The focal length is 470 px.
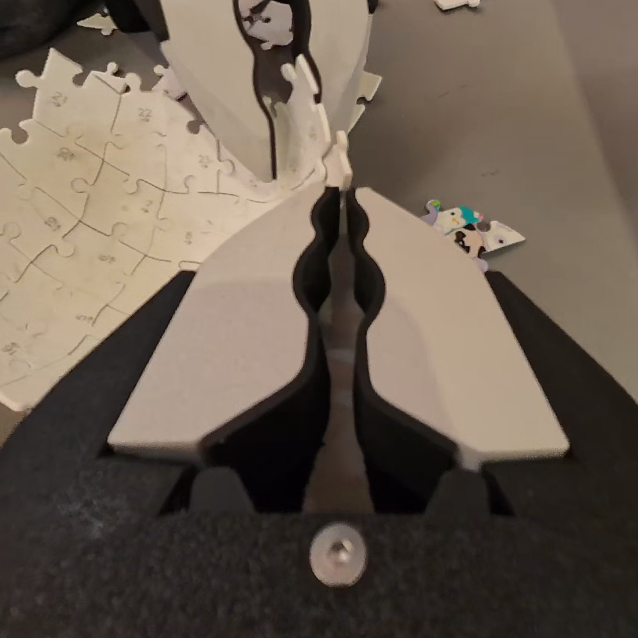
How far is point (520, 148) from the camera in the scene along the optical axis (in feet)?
0.59

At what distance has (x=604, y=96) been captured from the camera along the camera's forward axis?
0.18 metres

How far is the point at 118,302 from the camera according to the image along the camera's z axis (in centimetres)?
17.9

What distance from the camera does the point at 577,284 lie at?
0.16 meters

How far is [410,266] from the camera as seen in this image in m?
0.10

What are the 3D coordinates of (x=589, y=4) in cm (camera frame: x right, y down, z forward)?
(13.3, -15.4, 19.5)

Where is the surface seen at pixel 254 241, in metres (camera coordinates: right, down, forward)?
(-0.014, -0.019, 0.102)

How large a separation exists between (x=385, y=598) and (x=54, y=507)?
0.133ft

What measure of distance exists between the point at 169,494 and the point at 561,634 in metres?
0.04

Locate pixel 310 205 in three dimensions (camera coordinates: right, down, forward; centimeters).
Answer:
(-0.2, -2.9, 11.1)

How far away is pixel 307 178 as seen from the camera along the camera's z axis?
0.16 meters

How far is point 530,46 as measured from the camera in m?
0.20

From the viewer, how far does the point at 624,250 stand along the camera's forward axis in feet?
0.53

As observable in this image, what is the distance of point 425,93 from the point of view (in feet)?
0.66
